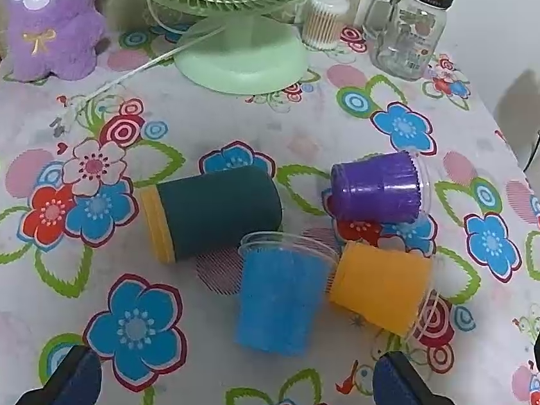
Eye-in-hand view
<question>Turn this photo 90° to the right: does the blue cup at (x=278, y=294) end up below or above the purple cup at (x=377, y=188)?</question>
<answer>above</answer>
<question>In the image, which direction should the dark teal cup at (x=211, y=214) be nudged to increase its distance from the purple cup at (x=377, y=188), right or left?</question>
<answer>left</answer>
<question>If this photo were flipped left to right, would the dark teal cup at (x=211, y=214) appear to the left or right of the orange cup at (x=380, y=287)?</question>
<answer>right</answer>
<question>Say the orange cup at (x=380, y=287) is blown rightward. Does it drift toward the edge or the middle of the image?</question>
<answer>the edge</answer>
